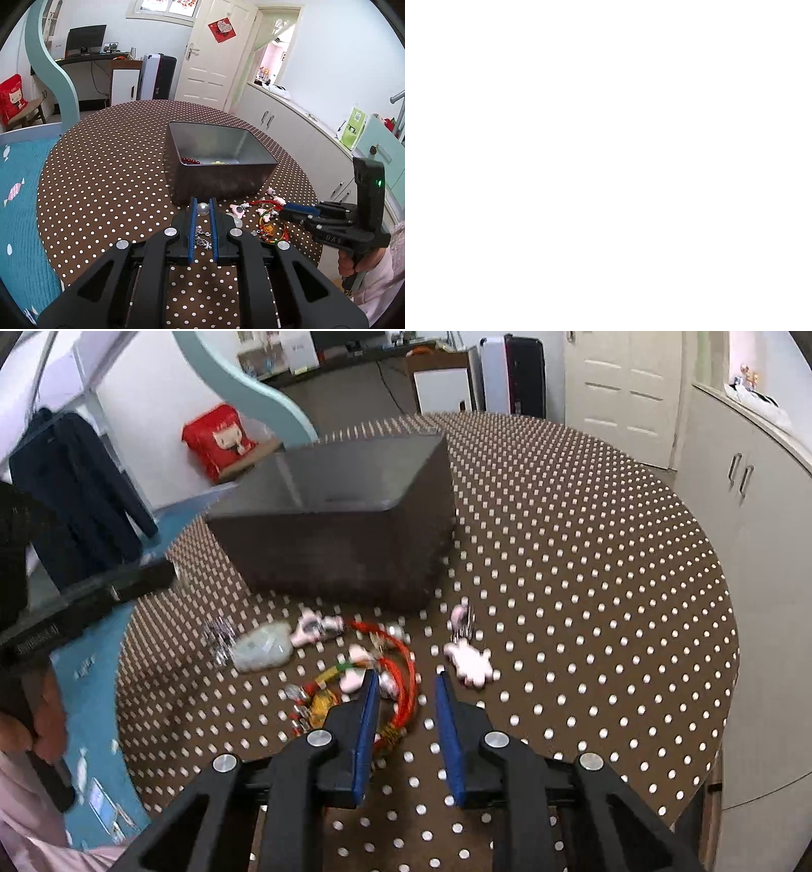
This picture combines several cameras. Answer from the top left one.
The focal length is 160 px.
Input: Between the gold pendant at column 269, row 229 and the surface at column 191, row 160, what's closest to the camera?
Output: The gold pendant at column 269, row 229
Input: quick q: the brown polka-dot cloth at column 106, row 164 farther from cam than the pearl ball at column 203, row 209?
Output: Yes
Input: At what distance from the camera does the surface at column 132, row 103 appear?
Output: 39.2 cm
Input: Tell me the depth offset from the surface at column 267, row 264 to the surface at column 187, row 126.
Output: 16.3 cm
